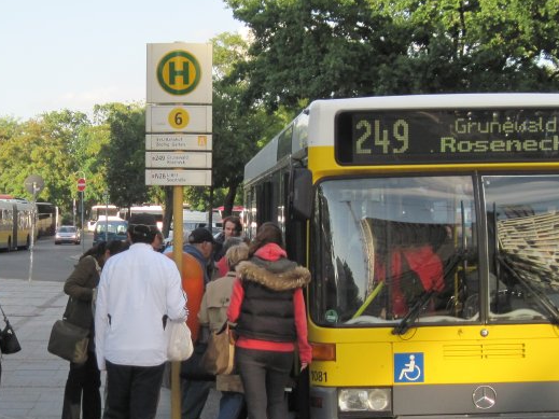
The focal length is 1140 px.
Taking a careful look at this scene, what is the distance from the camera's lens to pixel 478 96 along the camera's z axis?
861 centimetres

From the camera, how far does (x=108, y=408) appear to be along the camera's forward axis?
24.3 ft

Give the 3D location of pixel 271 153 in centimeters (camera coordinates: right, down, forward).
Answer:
(-8, -61, 1250)

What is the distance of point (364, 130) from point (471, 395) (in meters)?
2.05

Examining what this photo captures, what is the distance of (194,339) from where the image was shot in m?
9.14

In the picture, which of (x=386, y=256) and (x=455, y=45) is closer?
(x=386, y=256)

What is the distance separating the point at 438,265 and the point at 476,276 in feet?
0.90

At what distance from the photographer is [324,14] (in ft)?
123

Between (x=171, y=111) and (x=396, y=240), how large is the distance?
7.14 feet

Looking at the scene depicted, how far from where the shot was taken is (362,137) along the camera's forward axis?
848 cm

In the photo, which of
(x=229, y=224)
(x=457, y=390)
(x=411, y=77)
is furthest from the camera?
(x=411, y=77)

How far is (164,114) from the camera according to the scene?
9.16 metres

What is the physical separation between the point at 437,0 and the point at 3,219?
108 feet

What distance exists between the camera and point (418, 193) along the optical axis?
837cm

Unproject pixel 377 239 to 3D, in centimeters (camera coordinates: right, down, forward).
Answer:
(70, 22, 829)

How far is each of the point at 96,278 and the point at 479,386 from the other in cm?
326

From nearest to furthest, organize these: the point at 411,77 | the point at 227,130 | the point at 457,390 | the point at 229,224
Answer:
the point at 457,390 → the point at 229,224 → the point at 411,77 → the point at 227,130

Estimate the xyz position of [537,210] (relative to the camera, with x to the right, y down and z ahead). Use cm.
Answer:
(185, 1, 838)

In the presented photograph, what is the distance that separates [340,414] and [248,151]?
45685mm

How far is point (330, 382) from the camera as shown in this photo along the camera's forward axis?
8.11 metres

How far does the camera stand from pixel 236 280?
325 inches

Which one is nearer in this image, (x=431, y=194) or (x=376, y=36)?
(x=431, y=194)

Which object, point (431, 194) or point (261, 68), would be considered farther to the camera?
point (261, 68)
